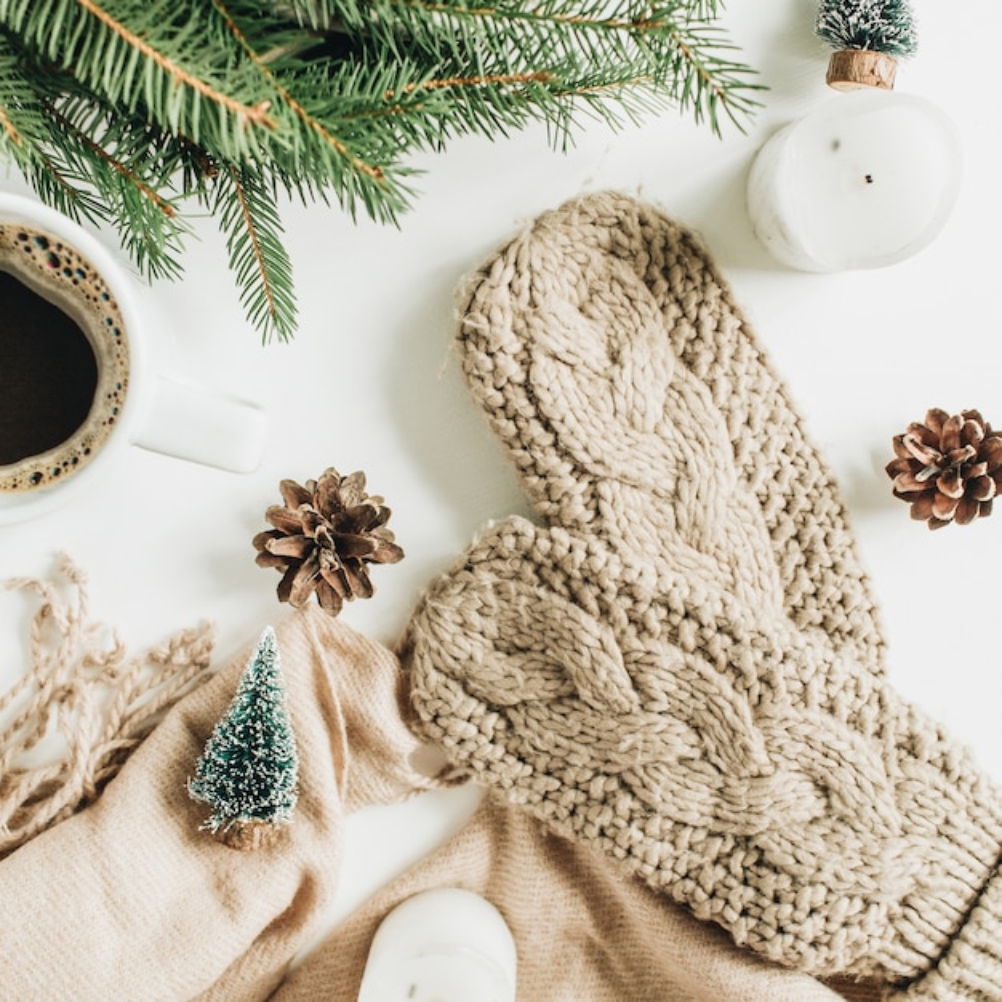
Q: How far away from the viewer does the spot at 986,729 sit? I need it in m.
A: Depth: 0.537 m.
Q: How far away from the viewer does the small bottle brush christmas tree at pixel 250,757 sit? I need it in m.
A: Depth: 0.492 m.
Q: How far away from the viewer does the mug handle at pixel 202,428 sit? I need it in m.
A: Depth: 0.449 m.
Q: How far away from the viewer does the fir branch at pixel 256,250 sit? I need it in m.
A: Depth: 0.460 m.
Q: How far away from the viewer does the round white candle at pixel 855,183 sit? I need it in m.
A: Depth: 0.484 m.
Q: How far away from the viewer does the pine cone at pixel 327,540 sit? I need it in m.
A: Depth: 0.501 m.
